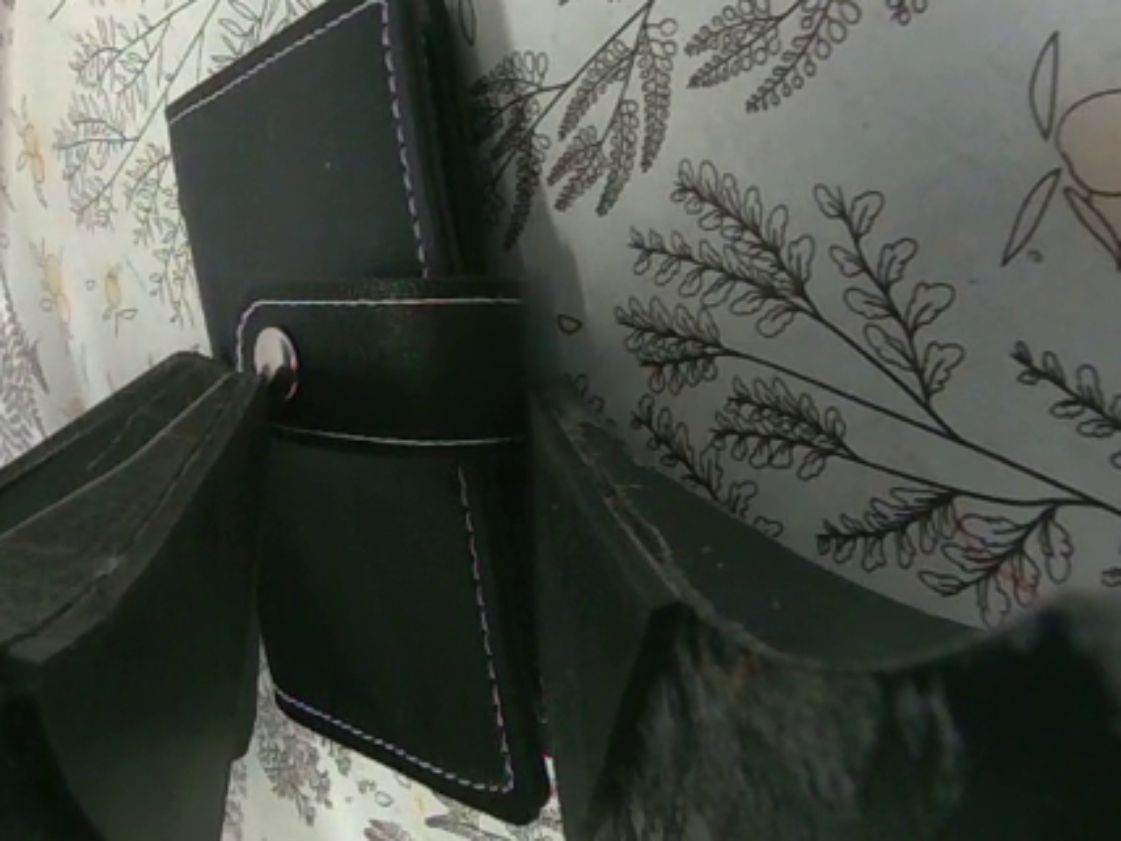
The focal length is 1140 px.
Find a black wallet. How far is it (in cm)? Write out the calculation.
Location: (318, 140)
Edge pixels: (305, 16), (451, 794)
Apparent span = √((451 - 305)² + (794 - 16)²) = 792 px
Physical span ≈ 10.6 cm
Depth = focal length · physical span / apparent span = 1140 · 10.6 / 792 = 15.3 cm
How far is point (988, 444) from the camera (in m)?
0.10
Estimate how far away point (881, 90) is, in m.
0.10
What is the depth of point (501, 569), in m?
0.14
